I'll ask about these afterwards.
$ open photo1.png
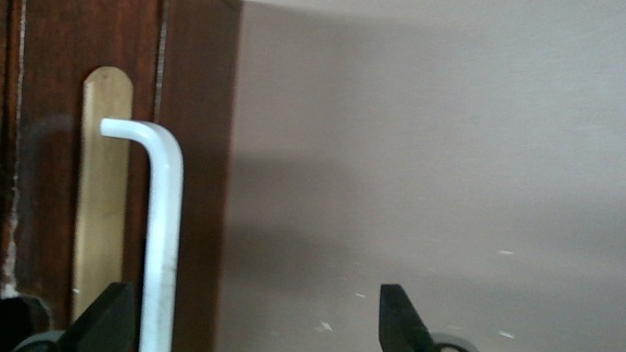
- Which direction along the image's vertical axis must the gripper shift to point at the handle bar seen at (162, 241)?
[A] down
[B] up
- [B] up
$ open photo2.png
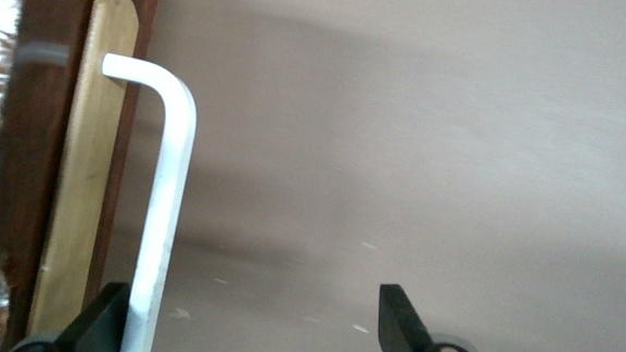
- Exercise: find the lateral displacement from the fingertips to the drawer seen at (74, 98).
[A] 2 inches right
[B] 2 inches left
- [B] 2 inches left
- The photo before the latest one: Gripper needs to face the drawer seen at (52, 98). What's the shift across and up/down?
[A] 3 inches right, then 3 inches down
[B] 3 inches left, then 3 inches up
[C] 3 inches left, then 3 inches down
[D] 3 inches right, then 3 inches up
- [B] 3 inches left, then 3 inches up
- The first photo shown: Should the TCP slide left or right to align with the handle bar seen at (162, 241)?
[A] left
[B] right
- [A] left
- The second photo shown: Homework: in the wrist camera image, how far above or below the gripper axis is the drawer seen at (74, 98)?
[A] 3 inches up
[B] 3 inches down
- [A] 3 inches up
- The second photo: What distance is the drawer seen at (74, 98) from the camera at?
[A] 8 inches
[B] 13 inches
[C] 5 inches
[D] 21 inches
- [C] 5 inches
